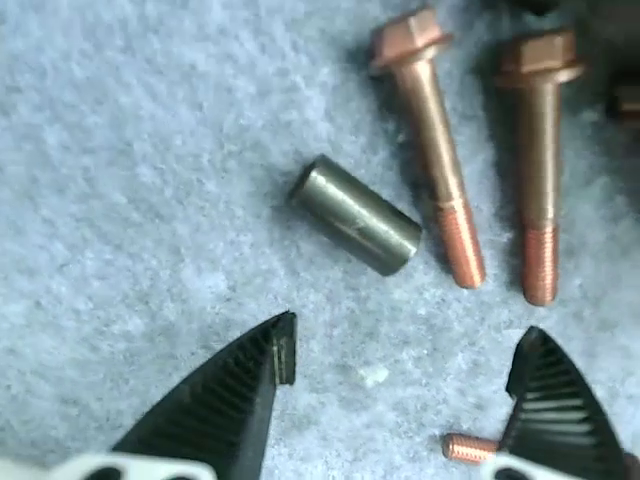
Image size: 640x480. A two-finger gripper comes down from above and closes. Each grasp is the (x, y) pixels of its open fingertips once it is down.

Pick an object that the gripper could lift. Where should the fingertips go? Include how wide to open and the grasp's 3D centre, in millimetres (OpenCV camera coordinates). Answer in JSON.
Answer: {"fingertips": [[269, 168], [432, 255]], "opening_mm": 53, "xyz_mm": [6, -8, 126]}

